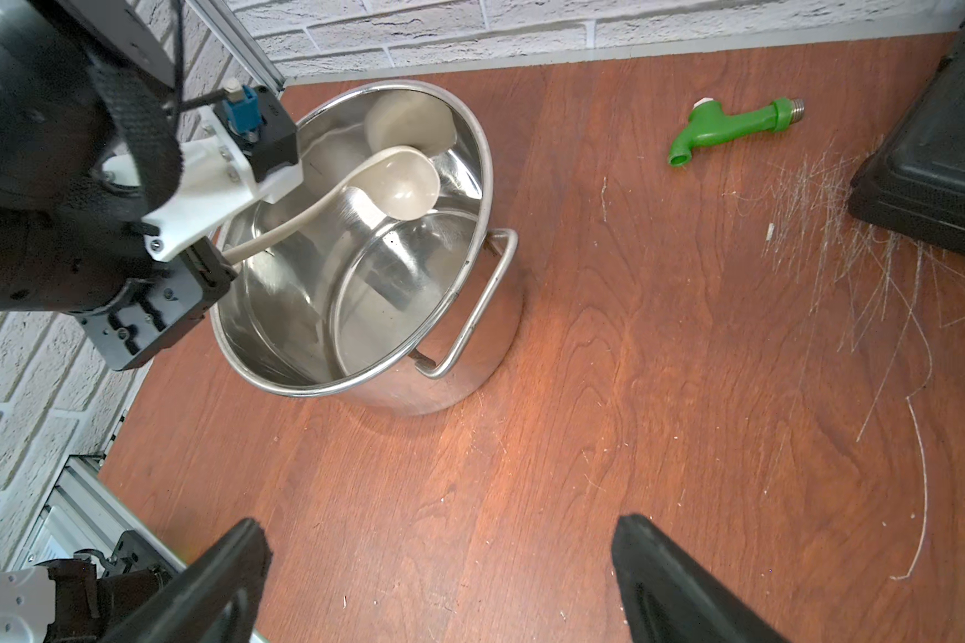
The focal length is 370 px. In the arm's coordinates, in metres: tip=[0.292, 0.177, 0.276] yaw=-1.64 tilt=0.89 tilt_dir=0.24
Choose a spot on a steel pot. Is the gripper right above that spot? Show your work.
Steel pot: pixel (374, 310)
Spot straight below the gripper: (554, 500)
Gap right in the image ≈ -0.196 m
Gap up in the image ≈ 0.197 m
Image right, in the arm's axes = (cos(yaw), sin(yaw)) = (cos(-1.64), sin(-1.64)) = (-0.069, -0.998)
Image up, in the arm's axes = (-sin(yaw), cos(yaw)) = (0.998, -0.069)
Move = gap right × image right + gap up × image up = -0.196 × (-0.069, -0.998) + 0.197 × (0.998, -0.069) = (0.210, 0.182) m
Goal = tip + move = (0.292, 0.177) + (0.210, 0.182) = (0.502, 0.359) m
Distance to move = √(0.210² + 0.182²) = 0.278 m
Lined up (within 0.02 m)? 0.278 ≥ 0.02, so no
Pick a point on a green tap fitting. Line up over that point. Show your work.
Green tap fitting: pixel (714, 128)
Spot straight below the gripper: (554, 500)
Gap right in the image ≈ 0.184 m
Gap up in the image ≈ 0.315 m
Image right, in the arm's axes = (cos(yaw), sin(yaw)) = (cos(-1.64), sin(-1.64)) = (-0.069, -0.998)
Image up, in the arm's axes = (-sin(yaw), cos(yaw)) = (0.998, -0.069)
Move = gap right × image right + gap up × image up = 0.184 × (-0.069, -0.998) + 0.315 × (0.998, -0.069) = (0.302, -0.205) m
Goal = tip + move = (0.292, 0.177) + (0.302, -0.205) = (0.594, -0.028) m
Distance to move = √(0.302² + (-0.205)²) = 0.365 m
Lined up before the move (within 0.02 m)? 0.365 ≥ 0.02, so no
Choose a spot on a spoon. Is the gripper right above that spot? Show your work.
Spoon: pixel (396, 176)
Spot straight below the gripper: (554, 500)
Gap right in the image ≈ -0.120 m
Gap up in the image ≈ 0.285 m
Image right, in the arm's axes = (cos(yaw), sin(yaw)) = (cos(-1.64), sin(-1.64)) = (-0.069, -0.998)
Image up, in the arm's axes = (-sin(yaw), cos(yaw)) = (0.998, -0.069)
Move = gap right × image right + gap up × image up = -0.120 × (-0.069, -0.998) + 0.285 × (0.998, -0.069) = (0.293, 0.100) m
Goal = tip + move = (0.292, 0.177) + (0.293, 0.100) = (0.585, 0.277) m
Distance to move = √(0.293² + 0.100²) = 0.310 m
Lined up (within 0.02 m)? 0.310 ≥ 0.02, so no
